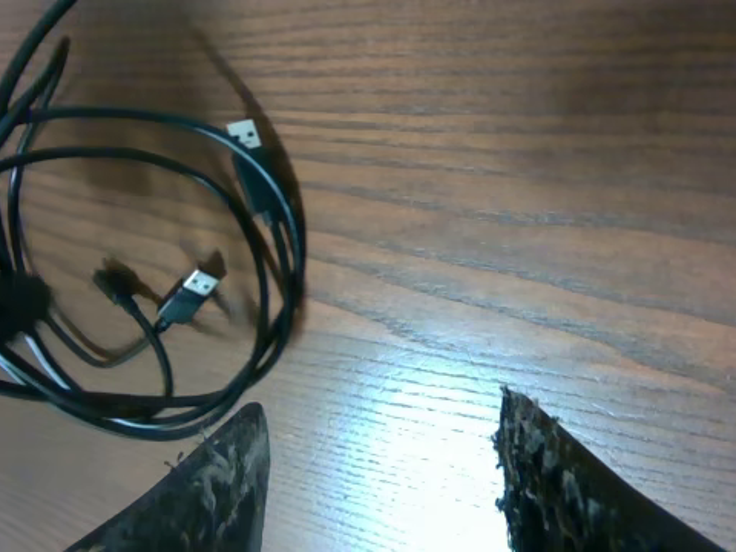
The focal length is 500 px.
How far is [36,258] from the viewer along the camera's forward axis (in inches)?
11.23

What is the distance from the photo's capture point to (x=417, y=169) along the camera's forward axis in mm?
193

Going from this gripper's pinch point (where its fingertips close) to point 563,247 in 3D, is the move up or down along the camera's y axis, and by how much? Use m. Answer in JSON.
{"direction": "up", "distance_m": 0.044}

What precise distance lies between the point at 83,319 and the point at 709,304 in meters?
0.29

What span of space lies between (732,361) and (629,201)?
6.1 cm

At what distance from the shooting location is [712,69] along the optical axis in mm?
153

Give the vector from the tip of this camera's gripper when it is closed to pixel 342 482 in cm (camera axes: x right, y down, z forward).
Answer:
(-1.2, 5.8, 12.8)

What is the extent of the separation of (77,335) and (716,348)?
0.991 feet

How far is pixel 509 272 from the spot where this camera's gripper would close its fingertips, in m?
0.11

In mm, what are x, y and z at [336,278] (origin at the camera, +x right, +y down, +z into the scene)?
(-13, 1, 212)

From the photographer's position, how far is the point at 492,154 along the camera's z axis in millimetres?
181

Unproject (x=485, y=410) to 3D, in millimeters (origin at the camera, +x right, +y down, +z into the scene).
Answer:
(46, 52, 193)

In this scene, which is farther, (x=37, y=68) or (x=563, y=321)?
(x=37, y=68)

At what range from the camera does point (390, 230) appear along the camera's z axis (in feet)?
0.66

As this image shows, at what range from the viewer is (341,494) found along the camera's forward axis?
224 millimetres

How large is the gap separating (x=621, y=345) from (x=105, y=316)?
0.25m

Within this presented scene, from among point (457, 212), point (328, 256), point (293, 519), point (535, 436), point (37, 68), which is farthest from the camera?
point (37, 68)

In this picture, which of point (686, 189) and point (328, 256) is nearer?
point (686, 189)

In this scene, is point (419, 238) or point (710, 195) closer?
point (710, 195)

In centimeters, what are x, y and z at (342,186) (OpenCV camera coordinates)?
(-1.0, -3.7, 20.6)

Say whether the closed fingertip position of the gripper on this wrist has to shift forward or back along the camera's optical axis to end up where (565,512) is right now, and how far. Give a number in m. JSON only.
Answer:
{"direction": "back", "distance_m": 0.030}

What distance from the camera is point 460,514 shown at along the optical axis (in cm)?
20.3

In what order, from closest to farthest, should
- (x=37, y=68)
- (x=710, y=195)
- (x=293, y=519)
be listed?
(x=710, y=195), (x=293, y=519), (x=37, y=68)

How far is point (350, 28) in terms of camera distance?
0.20 meters

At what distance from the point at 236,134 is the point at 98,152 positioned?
3.29 inches

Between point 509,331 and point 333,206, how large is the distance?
0.09m

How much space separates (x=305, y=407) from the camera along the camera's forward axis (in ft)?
0.74
